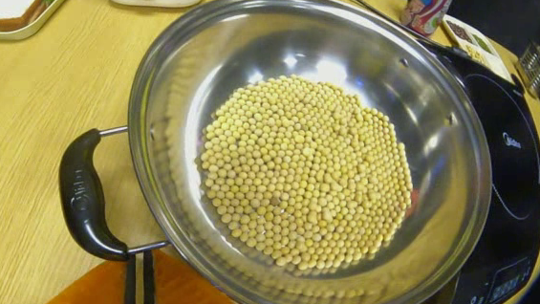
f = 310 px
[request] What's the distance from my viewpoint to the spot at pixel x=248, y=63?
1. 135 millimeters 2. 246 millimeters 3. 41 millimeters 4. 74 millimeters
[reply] 2
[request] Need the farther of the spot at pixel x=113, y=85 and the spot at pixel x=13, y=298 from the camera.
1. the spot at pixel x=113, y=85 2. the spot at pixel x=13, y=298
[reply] 1
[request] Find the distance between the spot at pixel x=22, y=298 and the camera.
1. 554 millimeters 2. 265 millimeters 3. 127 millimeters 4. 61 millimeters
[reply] 3
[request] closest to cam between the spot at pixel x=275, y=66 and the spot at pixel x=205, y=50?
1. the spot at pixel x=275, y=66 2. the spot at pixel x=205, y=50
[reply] 2
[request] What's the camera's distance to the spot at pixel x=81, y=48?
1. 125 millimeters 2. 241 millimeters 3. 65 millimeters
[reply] 2
